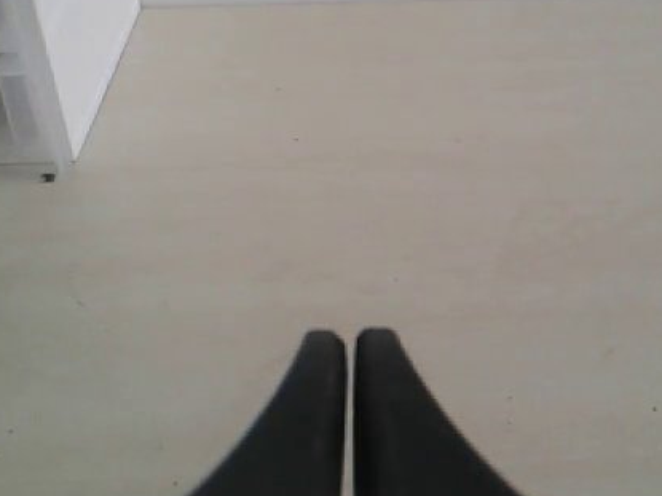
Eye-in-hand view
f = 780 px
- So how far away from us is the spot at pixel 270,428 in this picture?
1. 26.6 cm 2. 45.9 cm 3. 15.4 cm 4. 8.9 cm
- 4. 8.9 cm
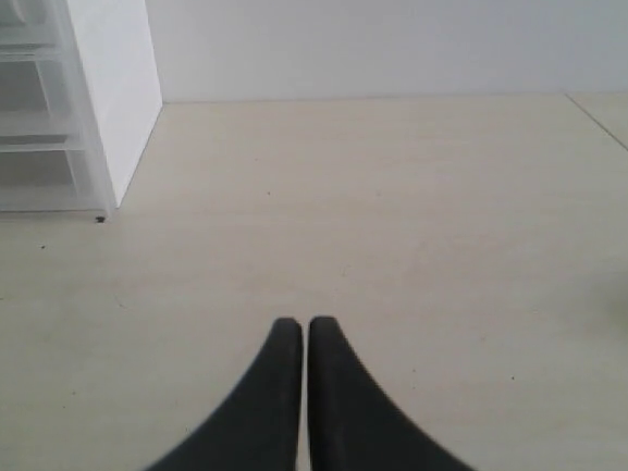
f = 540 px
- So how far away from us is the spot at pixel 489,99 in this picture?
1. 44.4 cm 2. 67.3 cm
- 2. 67.3 cm
